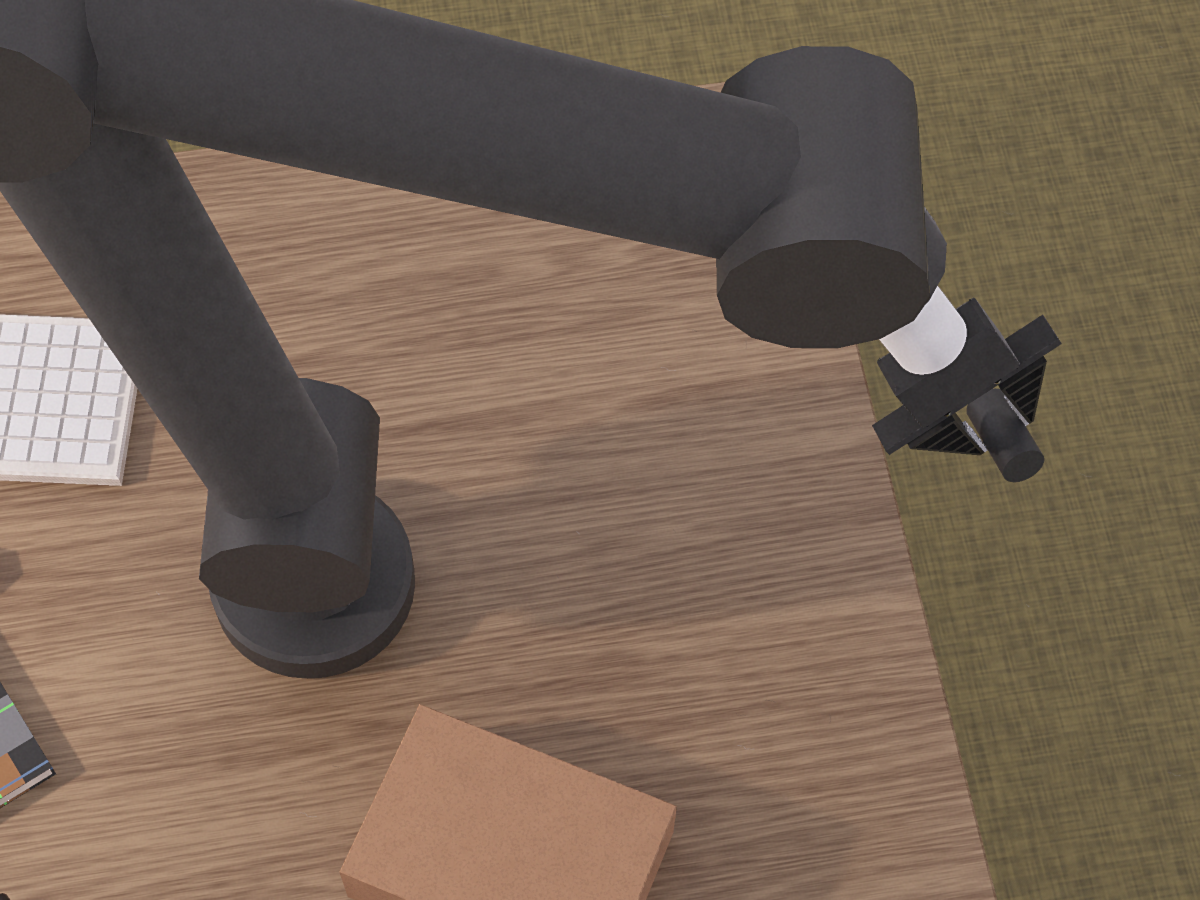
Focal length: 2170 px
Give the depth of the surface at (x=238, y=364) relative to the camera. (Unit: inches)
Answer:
46.5
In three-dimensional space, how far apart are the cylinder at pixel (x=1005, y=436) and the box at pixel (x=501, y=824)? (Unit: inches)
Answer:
15.7
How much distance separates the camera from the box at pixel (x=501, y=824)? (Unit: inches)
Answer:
54.1
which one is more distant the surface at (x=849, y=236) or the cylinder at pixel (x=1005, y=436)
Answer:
cylinder at pixel (x=1005, y=436)
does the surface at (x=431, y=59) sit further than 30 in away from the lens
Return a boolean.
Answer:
true
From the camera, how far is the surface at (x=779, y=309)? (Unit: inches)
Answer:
43.3
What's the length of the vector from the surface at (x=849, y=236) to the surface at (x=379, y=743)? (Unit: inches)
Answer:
22.8
